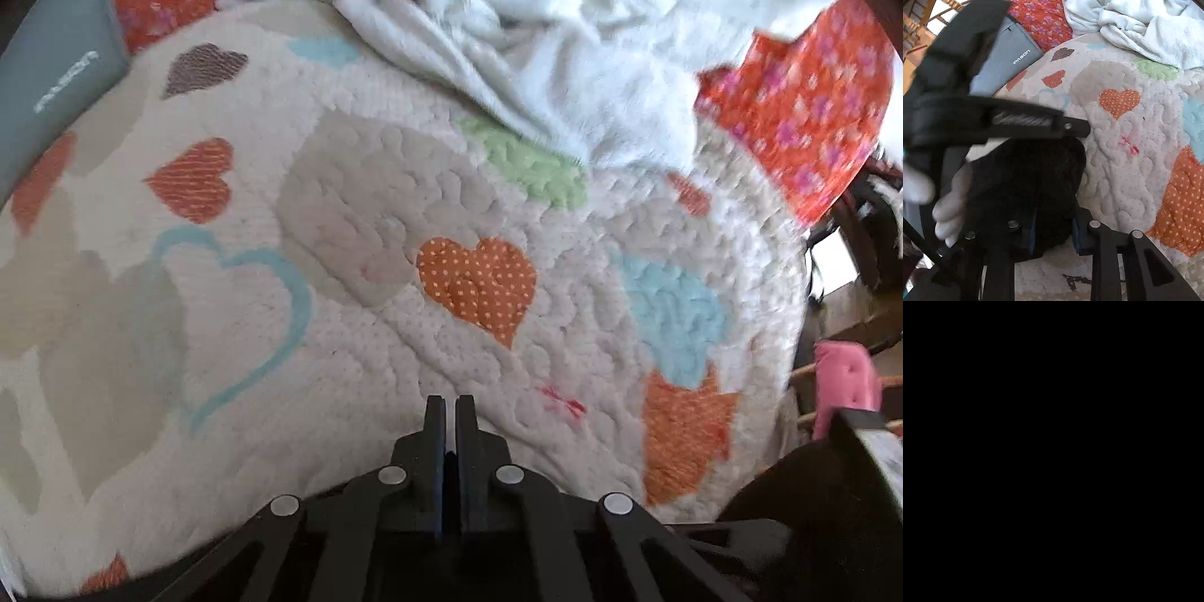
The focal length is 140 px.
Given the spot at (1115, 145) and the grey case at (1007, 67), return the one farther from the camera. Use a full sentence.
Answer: Checking the spot at (1115, 145) against the grey case at (1007, 67), the farther from the camera turns out to be the grey case at (1007, 67).
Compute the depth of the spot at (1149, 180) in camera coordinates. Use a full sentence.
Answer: The distance between the lens and the spot at (1149, 180) is 102 millimeters.
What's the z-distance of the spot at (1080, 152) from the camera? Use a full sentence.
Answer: From the lens, the spot at (1080, 152) is about 144 millimeters away.
